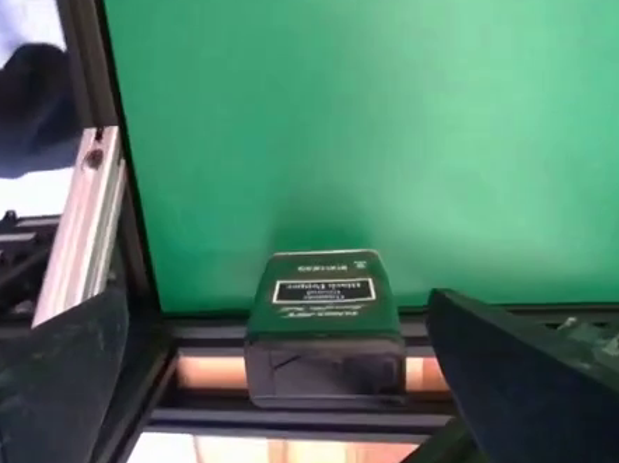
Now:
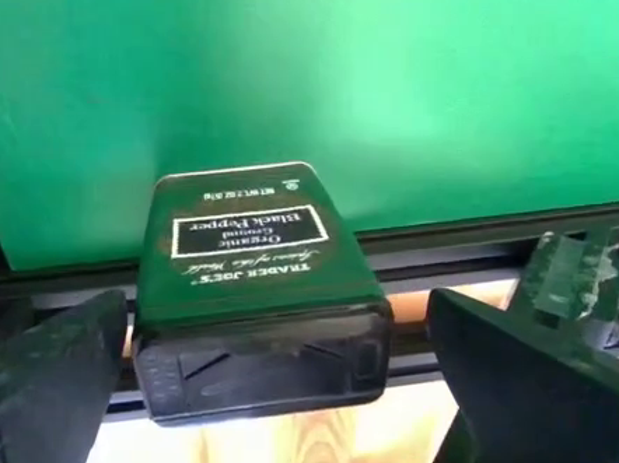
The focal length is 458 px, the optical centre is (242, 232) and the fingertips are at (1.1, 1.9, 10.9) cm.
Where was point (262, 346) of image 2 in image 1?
[320, 353]
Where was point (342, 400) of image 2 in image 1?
[372, 399]
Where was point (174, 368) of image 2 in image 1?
[267, 361]
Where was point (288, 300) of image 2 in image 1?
[339, 327]
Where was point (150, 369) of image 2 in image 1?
[249, 359]
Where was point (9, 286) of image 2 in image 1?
[160, 321]
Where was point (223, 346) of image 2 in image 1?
[296, 350]
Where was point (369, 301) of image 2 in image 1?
[389, 333]
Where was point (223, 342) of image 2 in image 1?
[296, 347]
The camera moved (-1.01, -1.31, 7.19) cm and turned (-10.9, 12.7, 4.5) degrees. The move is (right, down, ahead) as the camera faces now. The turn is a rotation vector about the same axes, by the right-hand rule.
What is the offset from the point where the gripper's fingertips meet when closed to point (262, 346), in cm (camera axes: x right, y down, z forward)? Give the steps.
Same point in image 1: (320, 353)
Lens distortion: small
Without the rotation = (320, 353) rotated by (10.9, -12.7, -4.5) degrees = (222, 260)
Disparity in y = 260 - 346 = -86 px
Pixels from centre = 260 - 232 = 28 px
Depth = (focal length × move down - pixels from centre × move ahead) / disparity = (458 × (-1.31) - 28 × 7.19) / (-86) = (-599.98 - 201.32) / (-86) = -801.3 / (-86) = 9.3 cm
Right of the camera = (x - centre x) × depth / focal length = (262 - 242) × 9.3 / 458 = 0.4 cm
Down from the camera = (y - centre y) × depth / focal length = (346 - 232) × 9.3 / 458 = 2.3 cm
From the fingertips = (right, down, depth) - fingertips = (0.4, 2.3, 9.3) - (1.1, 1.9, 10.9) = (-0.7, 0.4, -1.6) cm
Between the fingers? yes
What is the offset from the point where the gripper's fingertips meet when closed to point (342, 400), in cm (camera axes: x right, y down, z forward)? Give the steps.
Same point in image 1: (372, 399)
Lens distortion: small
Without the rotation = (372, 399) rotated by (10.9, -12.7, -4.5) degrees = (272, 295)
Disparity in y = 295 - 400 = -105 px
Pixels from centre = 295 - 232 = 63 px
Depth = (focal length × move down - pixels from centre × move ahead) / disparity = (458 × (-1.31) - 63 × 7.19) / (-105) = (-599.98 - 452.97) / (-105) = -1052.95 / (-105) = 10.0 cm
Right of the camera = (x - centre x) × depth / focal length = (342 - 242) × 10.0 / 458 = 2.2 cm
Down from the camera = (y - centre y) × depth / focal length = (400 - 232) × 10.0 / 458 = 3.7 cm
From the fingertips = (right, down, depth) - fingertips = (2.2, 3.7, 10.0) - (1.1, 1.9, 10.9) = (1.1, 1.8, -0.9) cm
Between the fingers? maybe
